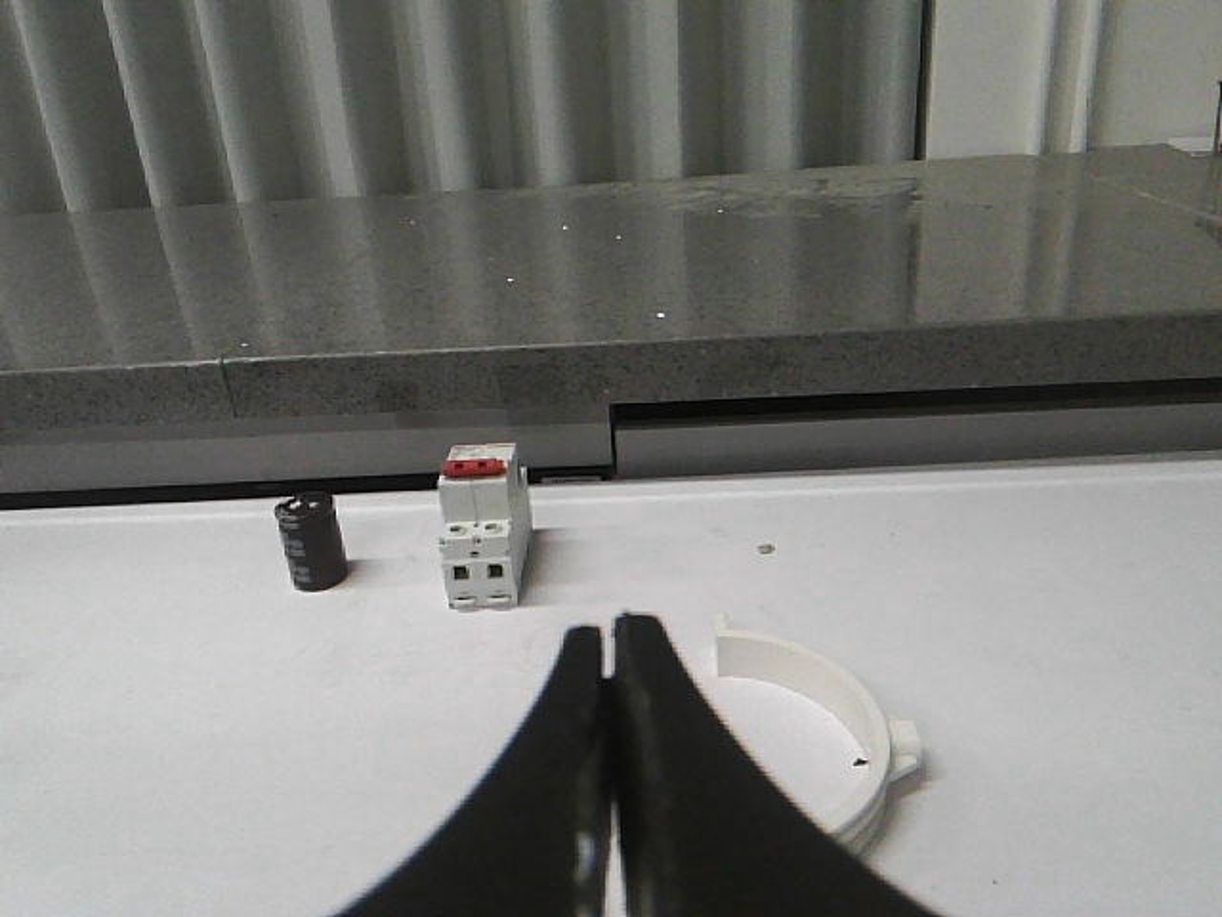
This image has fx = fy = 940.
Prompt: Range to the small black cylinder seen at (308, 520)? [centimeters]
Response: 48.6

